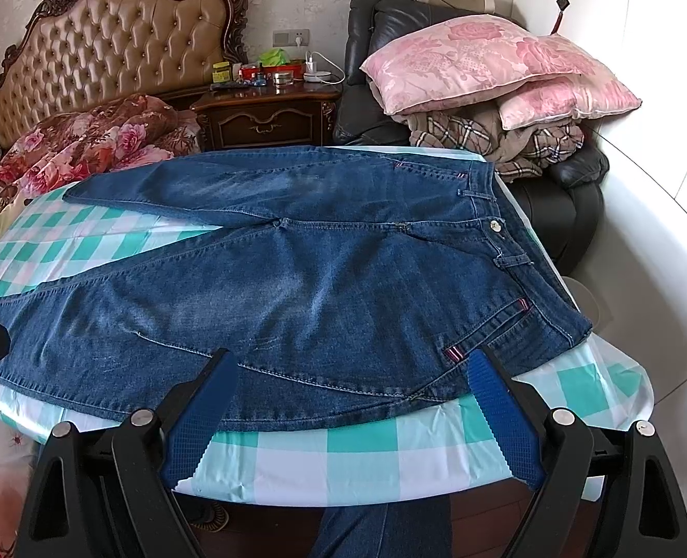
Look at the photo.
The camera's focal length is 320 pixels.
- how far is it the spot at [402, 72] to the spot at [414, 315]
Answer in cm.
- 69.3 centimetres
- distance camera the spot at [280, 298]
Answer in cm.
- 33.2 centimetres
- Distance of the spot at [251, 515] from the lens, in cm?
- 63.7 centimetres
- Looking at this photo, is the spot at [262, 445] farther from the camera than the spot at [373, 182]? Reply YES or NO.
- NO
- Work out how far the spot at [402, 72] is from the camera's viewpoint. Answer in cm.
- 69.6 centimetres
- Judging from the image, how far is the spot at [251, 515] from the spot at [373, 182], in cm?
- 83.2 centimetres
- For this image, determine the depth of the spot at [391, 480]. Answer in cm.
- 20.8 centimetres
